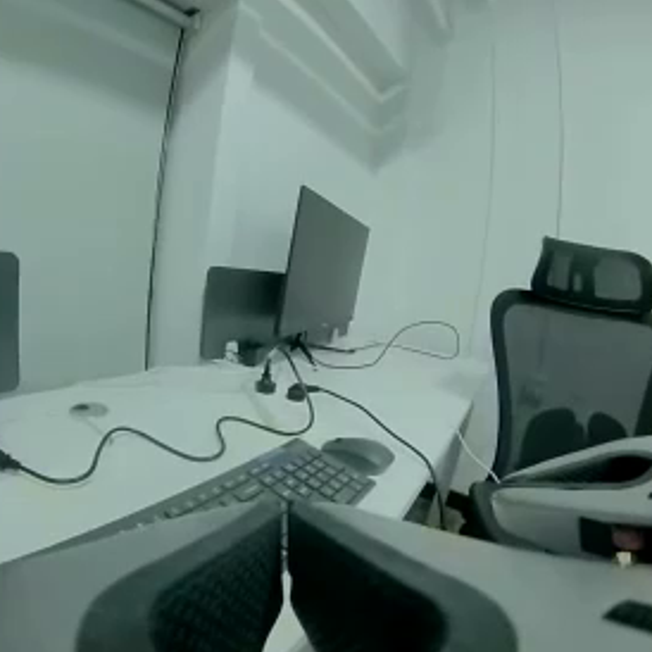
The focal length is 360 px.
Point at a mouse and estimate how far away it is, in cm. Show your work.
Pixel: (367, 458)
Edge pixels: (329, 442), (389, 465)
Size in pixels = √((389 − 329)² + (465 − 442)²) = 64 px
Real size ≈ 9.2 cm
Distance = focal length × real size / size in pixels = 360 × 9.2 / 64 = 51.7 cm
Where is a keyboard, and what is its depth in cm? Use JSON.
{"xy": [298, 474], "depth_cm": 41.8}
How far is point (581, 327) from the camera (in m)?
0.710
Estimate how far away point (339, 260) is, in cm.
110.0
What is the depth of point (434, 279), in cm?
153.6
